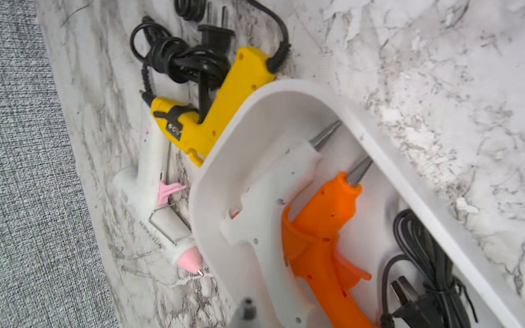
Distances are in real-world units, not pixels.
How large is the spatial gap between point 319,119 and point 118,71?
0.262m

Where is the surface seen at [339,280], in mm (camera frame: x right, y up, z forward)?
(58, -84, 212)

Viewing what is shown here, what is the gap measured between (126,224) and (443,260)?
395 millimetres

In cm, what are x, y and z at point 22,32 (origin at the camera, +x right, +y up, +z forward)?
(-38.9, 19.7, 46.6)

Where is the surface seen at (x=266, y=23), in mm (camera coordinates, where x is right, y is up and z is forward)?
(2, 95, 224)

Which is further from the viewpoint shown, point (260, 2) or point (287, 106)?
point (260, 2)

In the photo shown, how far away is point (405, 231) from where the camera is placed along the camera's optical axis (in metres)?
0.175

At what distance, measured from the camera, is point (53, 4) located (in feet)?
1.290

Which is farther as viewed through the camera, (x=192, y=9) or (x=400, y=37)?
(x=192, y=9)

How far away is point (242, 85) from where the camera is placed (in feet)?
0.728

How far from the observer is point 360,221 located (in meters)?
0.205

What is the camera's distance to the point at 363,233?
205 mm

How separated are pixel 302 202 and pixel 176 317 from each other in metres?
0.293

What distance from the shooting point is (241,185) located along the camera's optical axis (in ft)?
0.820

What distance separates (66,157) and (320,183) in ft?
1.544

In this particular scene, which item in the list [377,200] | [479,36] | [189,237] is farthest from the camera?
[189,237]

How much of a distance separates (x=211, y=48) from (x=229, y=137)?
0.287 ft

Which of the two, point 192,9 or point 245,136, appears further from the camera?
point 192,9

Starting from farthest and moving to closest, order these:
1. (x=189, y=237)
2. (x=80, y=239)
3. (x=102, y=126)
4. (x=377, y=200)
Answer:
(x=80, y=239)
(x=102, y=126)
(x=189, y=237)
(x=377, y=200)

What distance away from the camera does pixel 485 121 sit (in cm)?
16.2

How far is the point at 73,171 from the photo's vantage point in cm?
47.8

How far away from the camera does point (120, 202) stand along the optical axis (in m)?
0.408

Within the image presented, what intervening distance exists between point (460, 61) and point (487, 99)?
0.92 inches
